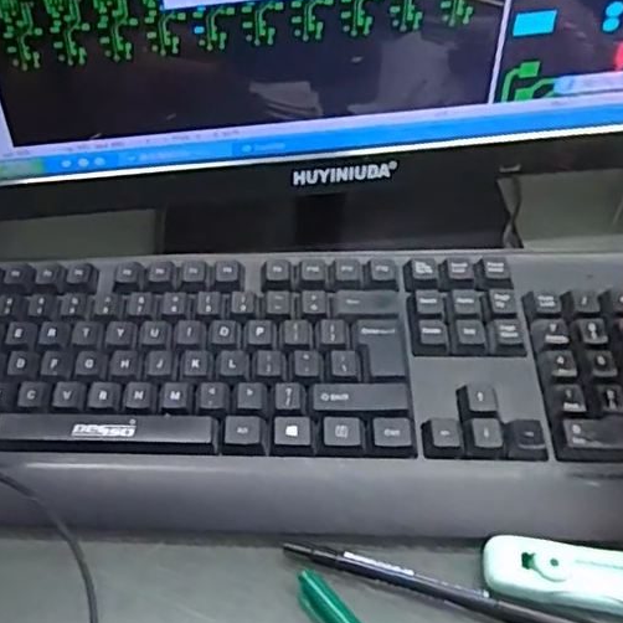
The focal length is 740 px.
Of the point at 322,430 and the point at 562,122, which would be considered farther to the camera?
the point at 562,122

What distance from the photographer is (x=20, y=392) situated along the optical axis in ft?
1.220

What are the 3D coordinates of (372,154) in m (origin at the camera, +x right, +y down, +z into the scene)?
(0.032, -0.087, 0.426)

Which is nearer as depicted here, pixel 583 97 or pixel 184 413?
pixel 184 413

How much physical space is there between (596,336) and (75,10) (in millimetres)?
309

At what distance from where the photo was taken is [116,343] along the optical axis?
15.34 inches

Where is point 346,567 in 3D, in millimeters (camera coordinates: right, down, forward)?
(15, 119, 343)

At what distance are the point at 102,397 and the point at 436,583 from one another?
0.603 feet

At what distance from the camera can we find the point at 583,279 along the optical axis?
42.7 cm

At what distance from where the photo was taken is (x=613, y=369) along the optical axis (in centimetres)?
39.2

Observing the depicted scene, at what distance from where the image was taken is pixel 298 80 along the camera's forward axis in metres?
0.737

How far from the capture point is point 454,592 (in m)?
0.335

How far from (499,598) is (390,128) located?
0.244 meters

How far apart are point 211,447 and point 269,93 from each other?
46.0cm

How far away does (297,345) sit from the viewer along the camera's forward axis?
15.43 inches

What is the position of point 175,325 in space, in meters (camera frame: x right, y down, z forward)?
(-0.075, 0.008, 0.397)

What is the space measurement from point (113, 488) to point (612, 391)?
0.249m

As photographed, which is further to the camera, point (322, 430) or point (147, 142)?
point (147, 142)

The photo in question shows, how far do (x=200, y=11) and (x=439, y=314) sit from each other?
0.197 m

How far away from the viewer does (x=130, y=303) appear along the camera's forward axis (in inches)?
15.93

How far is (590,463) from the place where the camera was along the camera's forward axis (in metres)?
0.370
